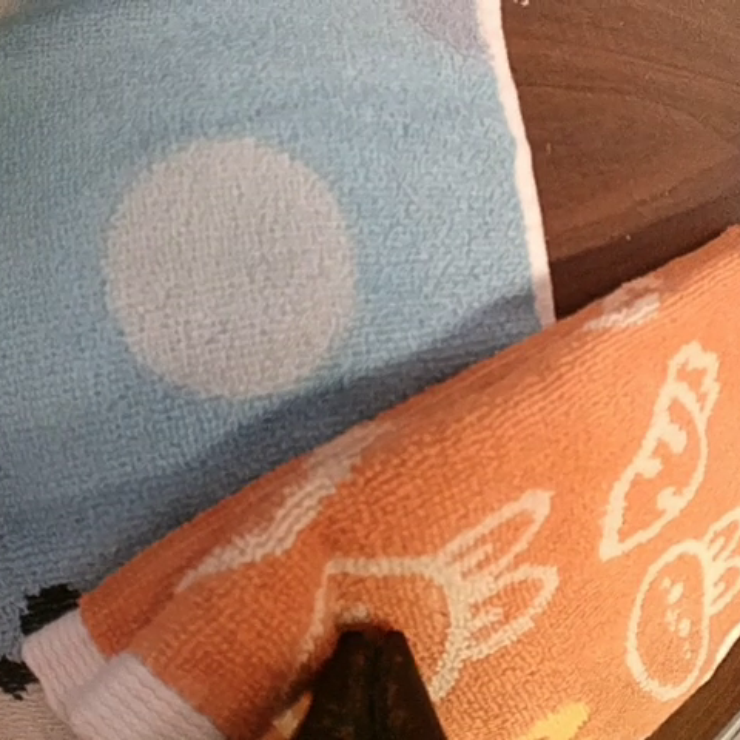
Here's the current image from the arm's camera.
To be horizontally centred in the wrist-camera photo, does the orange towel near (566, 520) need to move right or left?
Options: right | left
Answer: left
Which way — left or right — should the gripper slide to avoid the blue towel near (176, 238)?
Options: right | left
Answer: right
vertically in the picture, does the blue towel near (176, 238) go down or up to reach the orange towel near (566, 520)?
Options: down | up
Answer: down
do the fingertips overshoot the blue towel near (176, 238) when the gripper goes 2 in forward?
Options: Yes | No
Answer: Yes
